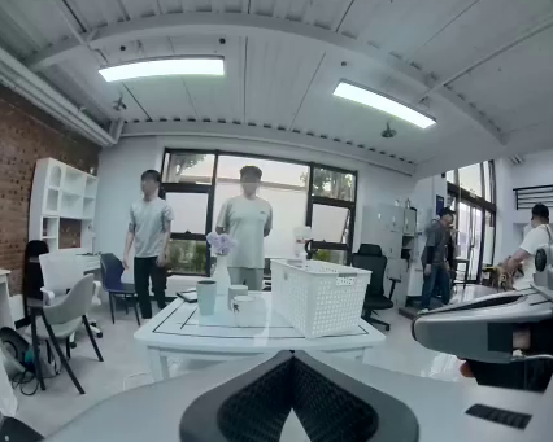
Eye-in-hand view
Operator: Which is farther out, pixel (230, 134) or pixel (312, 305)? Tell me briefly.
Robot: Pixel (230, 134) is further away.
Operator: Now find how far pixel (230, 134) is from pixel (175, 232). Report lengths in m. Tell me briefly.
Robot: Looks like 1.86 metres.
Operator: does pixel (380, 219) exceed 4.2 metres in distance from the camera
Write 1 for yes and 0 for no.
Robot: 0
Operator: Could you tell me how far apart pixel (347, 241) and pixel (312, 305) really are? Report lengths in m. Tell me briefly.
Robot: roughly 3.33 metres
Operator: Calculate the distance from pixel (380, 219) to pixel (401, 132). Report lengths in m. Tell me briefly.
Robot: approx 1.40 metres
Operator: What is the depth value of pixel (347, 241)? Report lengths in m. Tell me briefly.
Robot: The depth is 3.60 metres.
